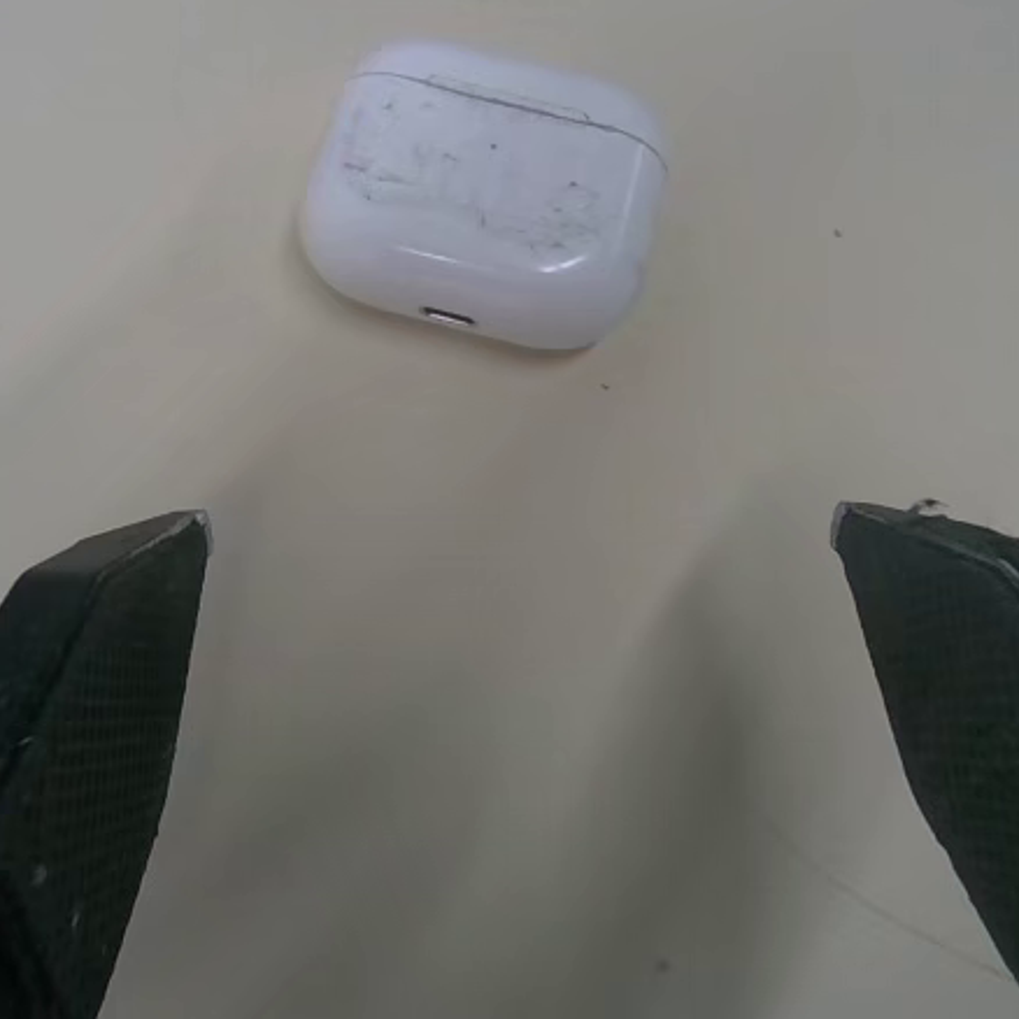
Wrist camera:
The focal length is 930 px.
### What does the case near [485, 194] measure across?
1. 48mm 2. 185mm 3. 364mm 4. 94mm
1. 48mm

